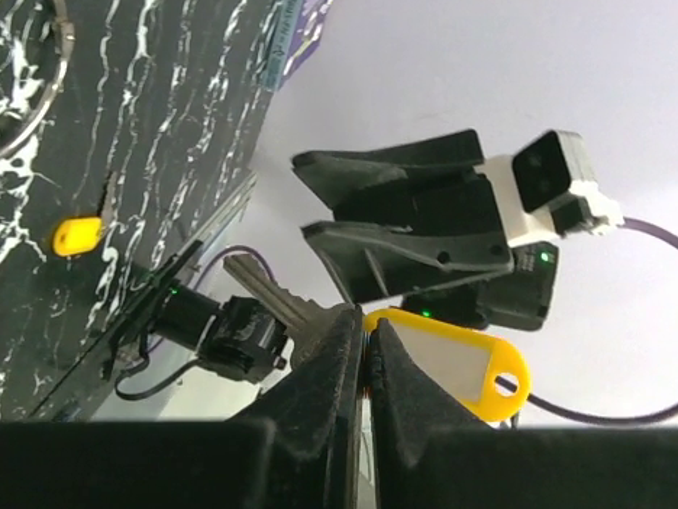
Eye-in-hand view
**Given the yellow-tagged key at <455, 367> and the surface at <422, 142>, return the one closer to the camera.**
That's the yellow-tagged key at <455, 367>.

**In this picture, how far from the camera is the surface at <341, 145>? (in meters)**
Roughly 0.809 meters from the viewpoint.

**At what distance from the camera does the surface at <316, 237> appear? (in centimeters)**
About 28.1 centimeters.

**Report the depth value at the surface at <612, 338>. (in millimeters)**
About 860 millimeters.

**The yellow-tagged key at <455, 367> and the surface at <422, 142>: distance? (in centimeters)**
It comes to 21.9 centimeters.

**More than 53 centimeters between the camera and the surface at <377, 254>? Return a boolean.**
false

